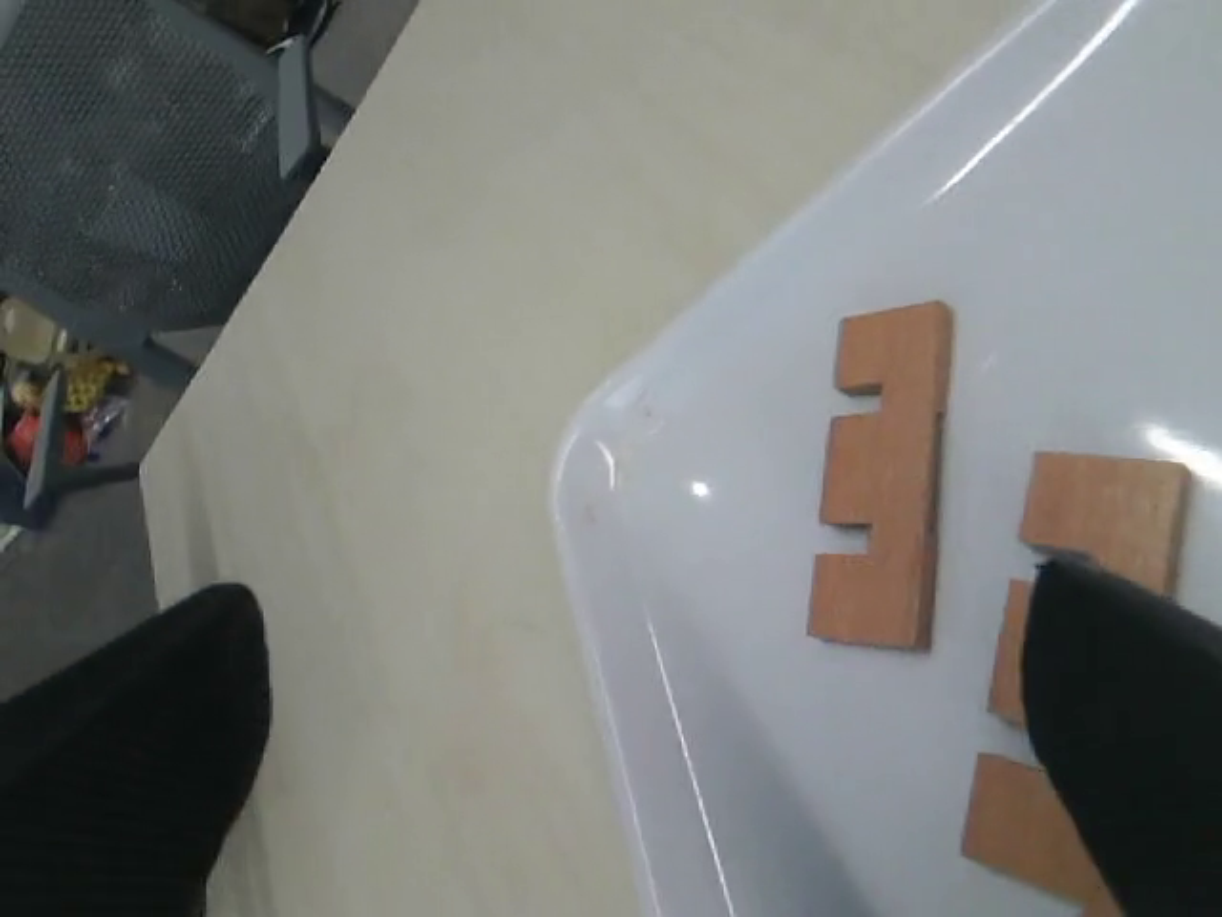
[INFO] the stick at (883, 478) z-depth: 8.0 in
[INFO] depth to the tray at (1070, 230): 7.8 in
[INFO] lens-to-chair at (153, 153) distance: 35.4 in
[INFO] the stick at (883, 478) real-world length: 3.0 in
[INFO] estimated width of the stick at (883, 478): 1.0 in
